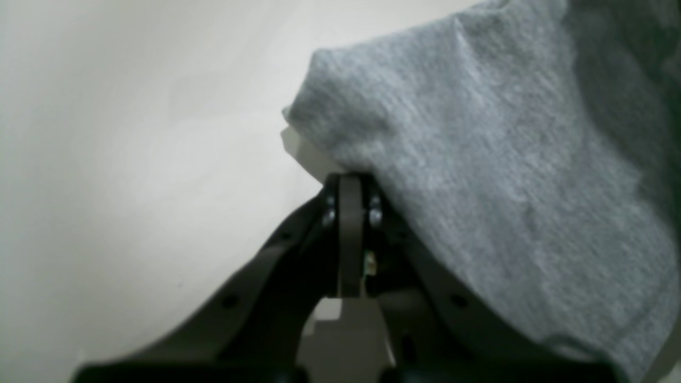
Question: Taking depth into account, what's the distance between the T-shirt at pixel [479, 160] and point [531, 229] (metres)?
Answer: 0.039 metres

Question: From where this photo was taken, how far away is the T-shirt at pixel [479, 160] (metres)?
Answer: 0.123 metres

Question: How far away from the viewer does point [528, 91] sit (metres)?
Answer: 0.130 metres

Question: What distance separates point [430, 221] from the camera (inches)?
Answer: 4.4 inches

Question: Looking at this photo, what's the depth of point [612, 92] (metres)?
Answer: 0.141 metres

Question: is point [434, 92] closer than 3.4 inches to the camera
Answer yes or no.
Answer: no

